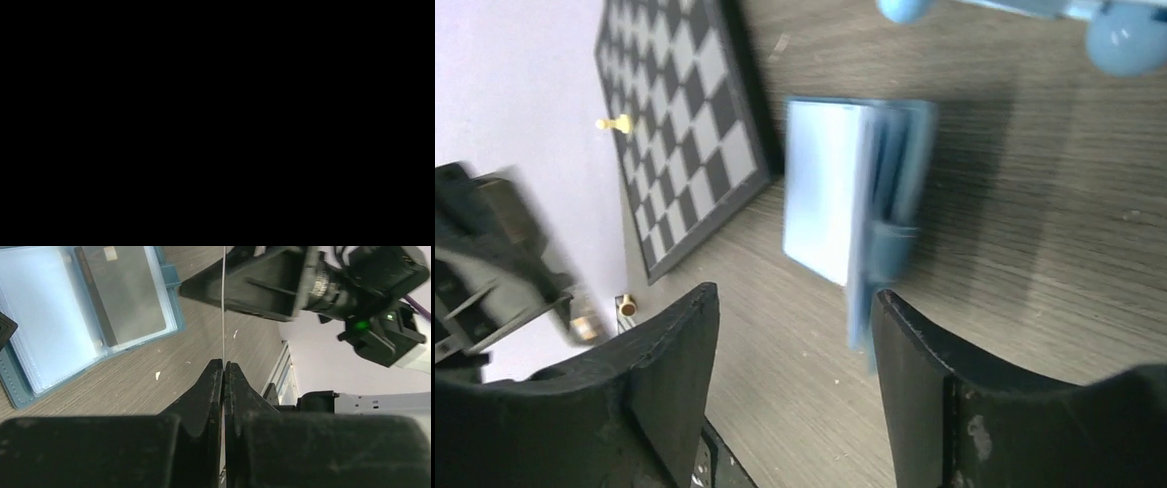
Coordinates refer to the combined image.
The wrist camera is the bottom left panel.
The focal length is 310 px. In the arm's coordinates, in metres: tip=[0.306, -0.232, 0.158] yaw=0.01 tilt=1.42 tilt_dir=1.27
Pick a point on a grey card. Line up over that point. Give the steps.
Grey card: pixel (124, 288)
Going straight down, the gripper lands at: (44, 385)
Gap right in the image ~ 0.036 m
Gap up in the image ~ 0.085 m
Image right, in the arm's axes = (cos(yaw), sin(yaw)) = (cos(0.01), sin(0.01)) = (1.000, 0.010)
Image up, in the arm's axes = (-sin(yaw), cos(yaw)) = (-0.010, 1.000)
Move = gap right * image right + gap up * image up = 0.036 * (1.000, 0.010) + 0.085 * (-0.010, 1.000) = (0.035, 0.085) m
Goal = tip + move = (0.306, -0.232) + (0.035, 0.085) = (0.341, -0.147) m
Distance to move = sqrt(0.035**2 + 0.085**2) = 0.092 m
Lined up before the move (within 0.02 m)? 0.092 >= 0.02, so no
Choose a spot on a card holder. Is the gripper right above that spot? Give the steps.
Card holder: pixel (69, 307)
Going straight down, the gripper lands at: (44, 385)
Gap right in the image ~ 0.006 m
Gap up in the image ~ 0.061 m
Image right, in the arm's axes = (cos(yaw), sin(yaw)) = (cos(0.01), sin(0.01)) = (1.000, 0.010)
Image up, in the arm's axes = (-sin(yaw), cos(yaw)) = (-0.010, 1.000)
Move = gap right * image right + gap up * image up = 0.006 * (1.000, 0.010) + 0.061 * (-0.010, 1.000) = (0.005, 0.061) m
Goal = tip + move = (0.306, -0.232) + (0.005, 0.061) = (0.311, -0.171) m
Distance to move = sqrt(0.005**2 + 0.061**2) = 0.061 m
Lined up (within 0.02 m)? 0.061 >= 0.02, so no
